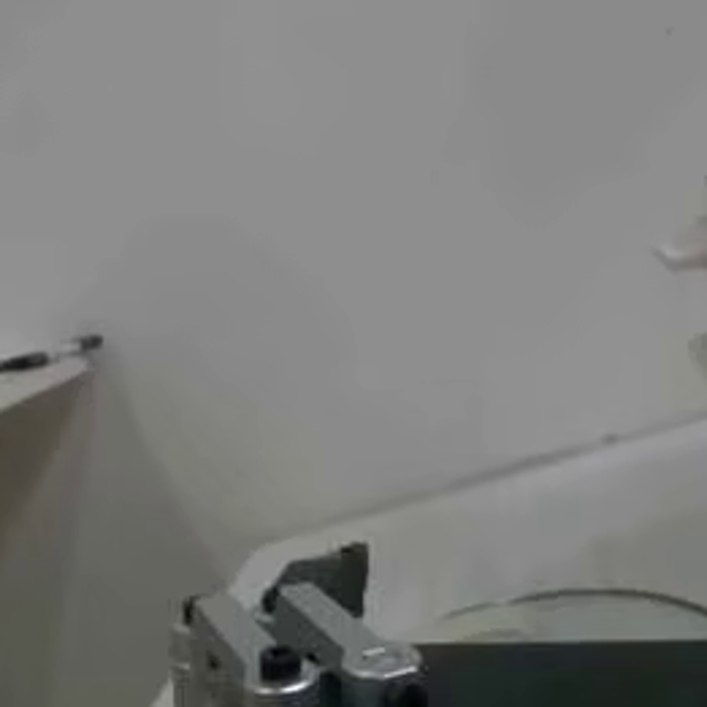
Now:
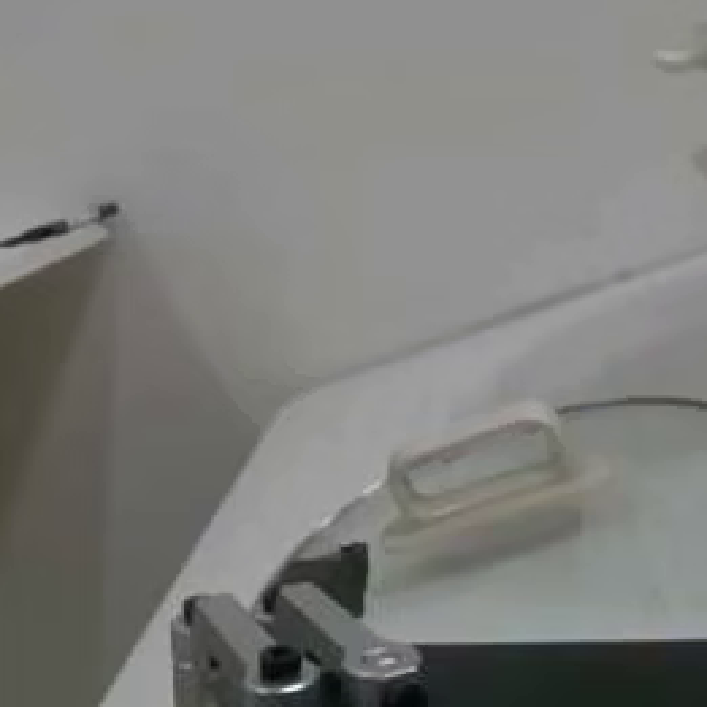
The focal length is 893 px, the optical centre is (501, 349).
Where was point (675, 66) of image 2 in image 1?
[676, 263]
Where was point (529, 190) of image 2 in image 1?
[520, 350]
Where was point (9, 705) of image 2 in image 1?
out of view
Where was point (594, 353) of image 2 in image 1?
[579, 529]
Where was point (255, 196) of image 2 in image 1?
[242, 339]
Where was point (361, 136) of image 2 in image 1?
[354, 287]
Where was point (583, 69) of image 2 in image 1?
[580, 235]
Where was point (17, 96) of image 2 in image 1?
[12, 226]
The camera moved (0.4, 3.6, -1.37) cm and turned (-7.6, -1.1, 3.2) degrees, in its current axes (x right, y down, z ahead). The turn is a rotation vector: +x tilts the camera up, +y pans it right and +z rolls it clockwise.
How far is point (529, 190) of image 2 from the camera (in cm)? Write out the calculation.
Match in image 1: (520, 350)
Lens distortion: small
Corrected for the turn = (520, 350) rotated by (7.6, 1.1, -3.2) degrees = (534, 229)
Disparity in y = 229 - 190 = 39 px
Pixels from centre = 229 - 349 = -120 px
Depth = (focal length * move down - pixels from centre * move ahead) / disparity = (893 * 3.6 - (-120) * (-1.37)) / 39 = (3214.8 - 164.4) / 39 = 3050.4 / 39 = 78.2 cm
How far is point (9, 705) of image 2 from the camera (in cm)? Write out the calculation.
Match in image 1: out of view, so can't triangulate
Estimated depth ~ 97.6 cm
